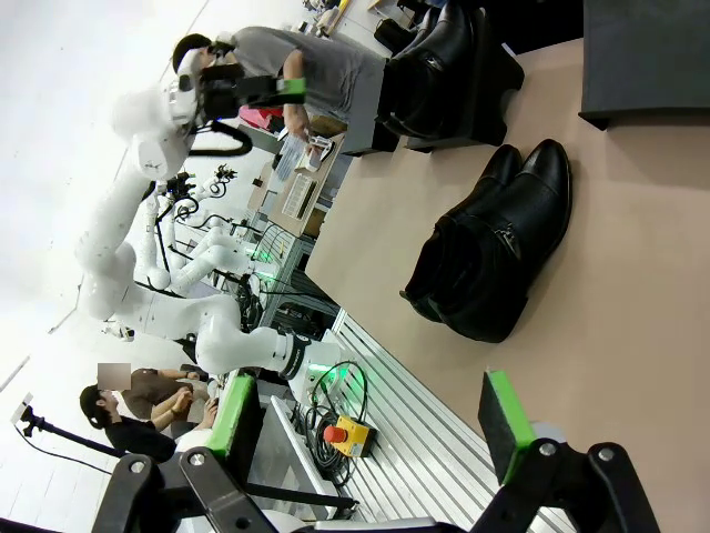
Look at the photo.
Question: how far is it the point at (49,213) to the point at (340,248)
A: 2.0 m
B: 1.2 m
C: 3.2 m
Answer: C

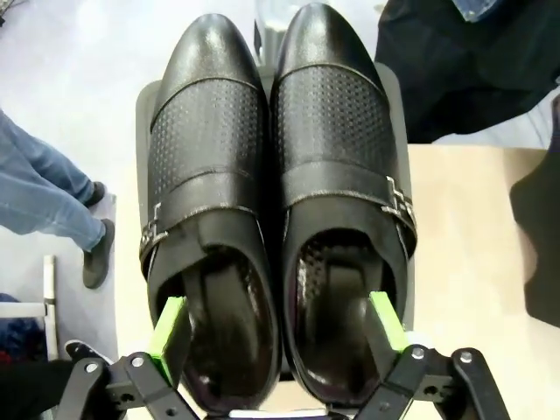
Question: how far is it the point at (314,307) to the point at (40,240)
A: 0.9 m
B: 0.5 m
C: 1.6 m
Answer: C

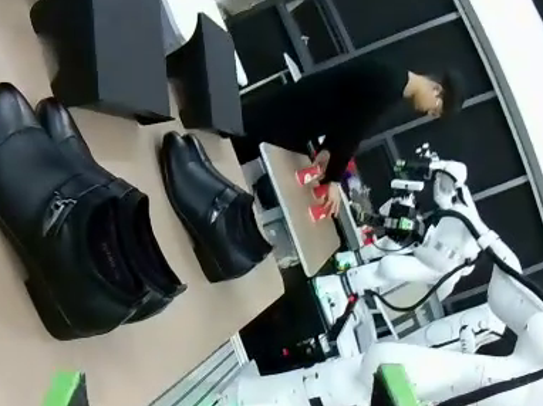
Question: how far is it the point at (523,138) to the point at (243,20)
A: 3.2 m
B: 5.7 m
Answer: A

